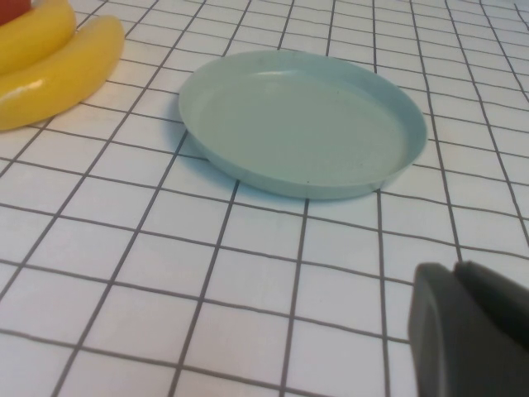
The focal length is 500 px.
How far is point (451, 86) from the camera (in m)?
0.489
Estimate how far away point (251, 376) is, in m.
0.242
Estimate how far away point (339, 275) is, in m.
0.298
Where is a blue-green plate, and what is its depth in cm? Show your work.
Position in the image: (302, 124)
Edge pixels: (178, 100), (423, 149)
Size in the image = √((423 − 178)² + (149 − 100)²) = 250 px
True size ≈ 18.7 cm
Depth = focal length × true size / size in the image = 500 × 18.7 / 250 = 37.4 cm
